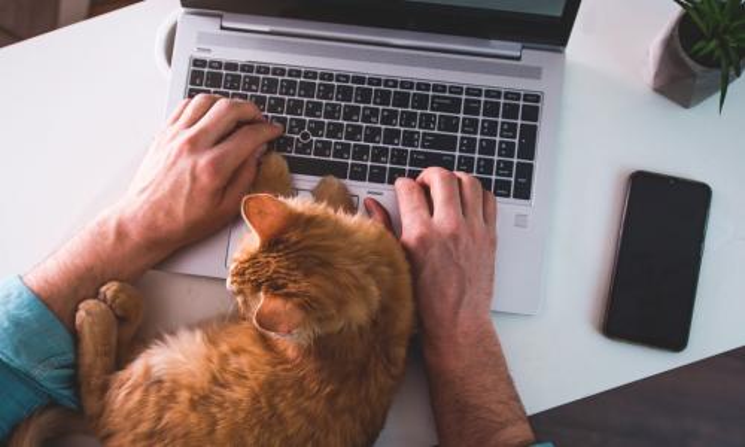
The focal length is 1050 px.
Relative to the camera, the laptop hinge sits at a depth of 101.1 centimeters.
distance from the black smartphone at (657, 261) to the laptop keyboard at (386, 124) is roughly 28.9 centimeters
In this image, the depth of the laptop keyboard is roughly 100.8 centimeters.
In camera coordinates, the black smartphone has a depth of 99.2 centimeters.
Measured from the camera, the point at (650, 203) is 100.3 centimeters away.
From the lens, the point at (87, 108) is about 103.5 centimeters away.
